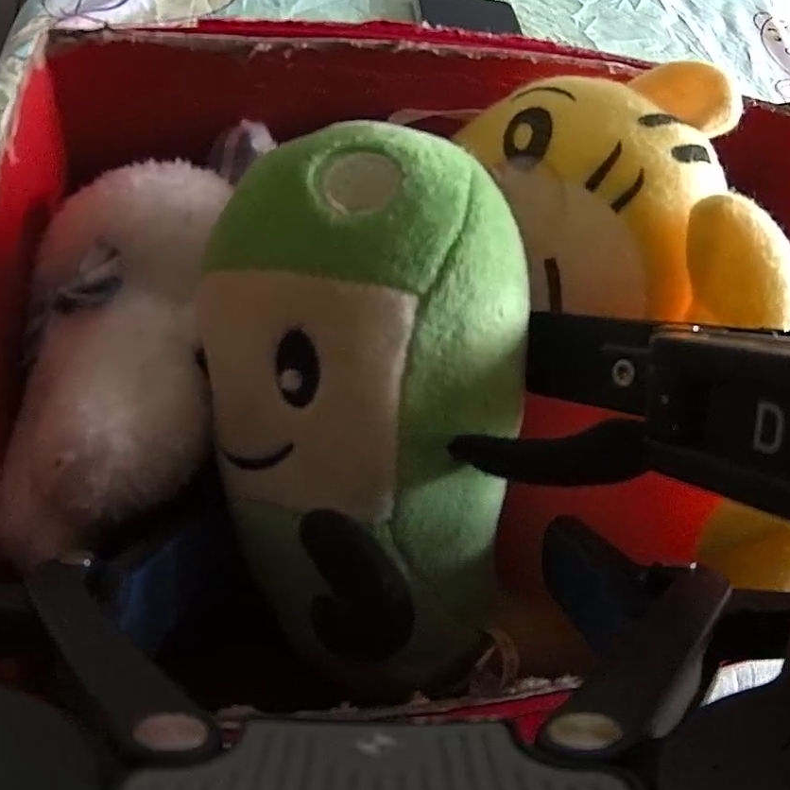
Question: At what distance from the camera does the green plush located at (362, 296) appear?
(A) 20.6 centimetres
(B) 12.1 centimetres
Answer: B

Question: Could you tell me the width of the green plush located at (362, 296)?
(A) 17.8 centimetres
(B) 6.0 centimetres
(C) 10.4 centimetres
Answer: B

